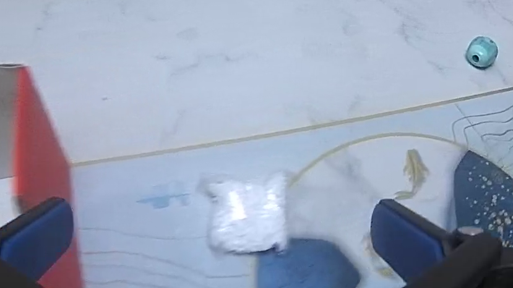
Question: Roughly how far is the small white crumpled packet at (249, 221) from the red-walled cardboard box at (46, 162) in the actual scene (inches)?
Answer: 5.2 inches or so.

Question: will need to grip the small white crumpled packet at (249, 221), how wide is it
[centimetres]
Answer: That'd be about 5.0 centimetres.

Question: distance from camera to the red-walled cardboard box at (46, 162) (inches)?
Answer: Somewhere near 10.2 inches.

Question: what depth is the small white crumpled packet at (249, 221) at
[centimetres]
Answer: Looks like 28.9 centimetres.

